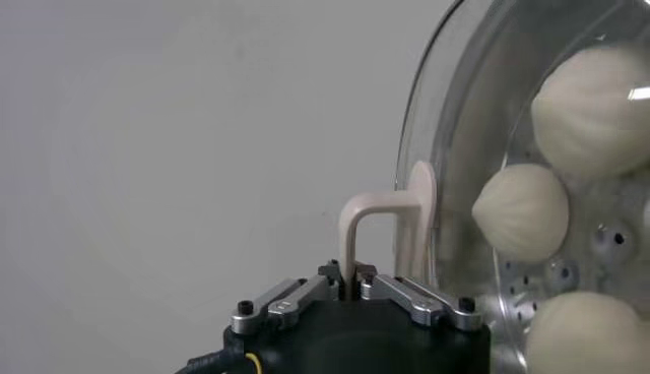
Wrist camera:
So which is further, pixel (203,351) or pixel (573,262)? Pixel (203,351)
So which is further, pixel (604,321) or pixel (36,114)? Pixel (36,114)
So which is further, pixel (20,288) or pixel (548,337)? Pixel (20,288)
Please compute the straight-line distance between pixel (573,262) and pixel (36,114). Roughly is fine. 67 centimetres
